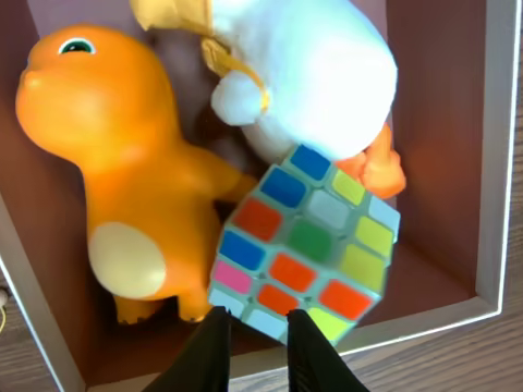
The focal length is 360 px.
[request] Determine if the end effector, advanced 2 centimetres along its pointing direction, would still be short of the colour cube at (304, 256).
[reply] yes
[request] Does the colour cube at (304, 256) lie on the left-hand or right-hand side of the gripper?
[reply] right
